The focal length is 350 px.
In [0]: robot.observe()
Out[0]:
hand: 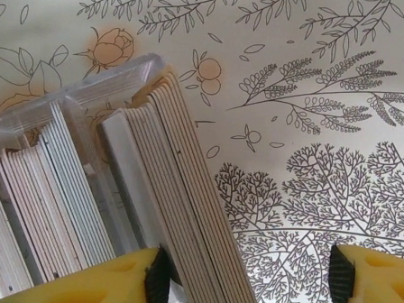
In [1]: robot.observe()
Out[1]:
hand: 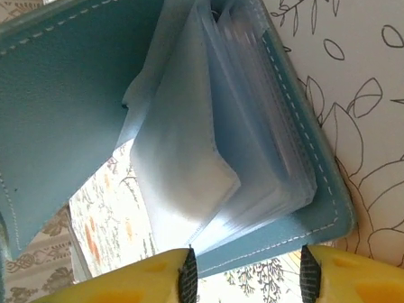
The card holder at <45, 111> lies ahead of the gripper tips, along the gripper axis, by 1.2 centimeters.
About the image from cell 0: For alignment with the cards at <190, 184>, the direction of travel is left.
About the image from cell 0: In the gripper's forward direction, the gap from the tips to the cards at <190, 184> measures 0.9 centimeters.
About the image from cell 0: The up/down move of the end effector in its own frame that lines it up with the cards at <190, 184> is 1.9 centimeters up.
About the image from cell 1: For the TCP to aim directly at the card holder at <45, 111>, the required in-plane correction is 5.1 centimeters to the left and 3.9 centimeters up.
